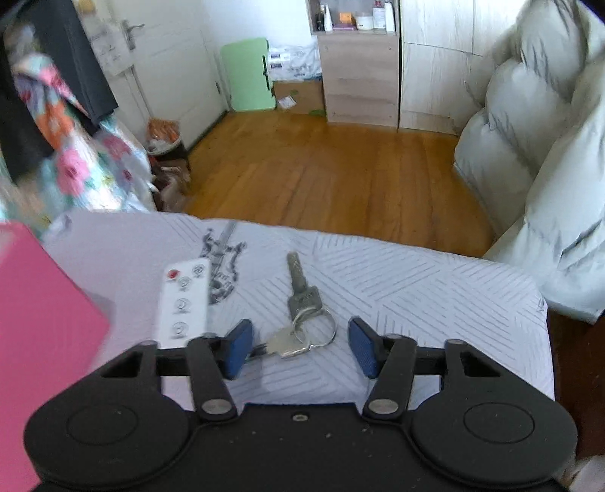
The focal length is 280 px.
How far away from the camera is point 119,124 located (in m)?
0.768

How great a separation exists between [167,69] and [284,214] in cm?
122.5

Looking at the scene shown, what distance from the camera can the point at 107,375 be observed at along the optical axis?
6.6 cm

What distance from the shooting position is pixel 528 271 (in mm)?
327

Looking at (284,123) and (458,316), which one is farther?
(284,123)

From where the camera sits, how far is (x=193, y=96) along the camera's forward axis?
158.5cm

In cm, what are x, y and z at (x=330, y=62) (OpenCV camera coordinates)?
(18.1, -114.4, 130.4)

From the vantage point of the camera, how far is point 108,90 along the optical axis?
535 millimetres

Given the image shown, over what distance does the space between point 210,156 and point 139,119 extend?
515 mm

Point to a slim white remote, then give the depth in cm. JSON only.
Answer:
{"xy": [185, 303], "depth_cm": 19.1}

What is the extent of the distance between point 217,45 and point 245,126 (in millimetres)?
737

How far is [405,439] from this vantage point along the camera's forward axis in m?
0.047

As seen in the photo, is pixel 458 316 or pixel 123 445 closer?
pixel 123 445

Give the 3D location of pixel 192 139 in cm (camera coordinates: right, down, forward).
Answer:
(-72.0, -84.0, 168.9)

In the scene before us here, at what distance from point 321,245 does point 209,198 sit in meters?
1.251

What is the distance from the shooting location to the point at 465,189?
3.731 ft

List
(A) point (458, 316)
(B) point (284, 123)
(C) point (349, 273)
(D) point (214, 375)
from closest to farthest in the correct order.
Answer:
(D) point (214, 375)
(A) point (458, 316)
(C) point (349, 273)
(B) point (284, 123)

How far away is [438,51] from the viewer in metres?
1.014
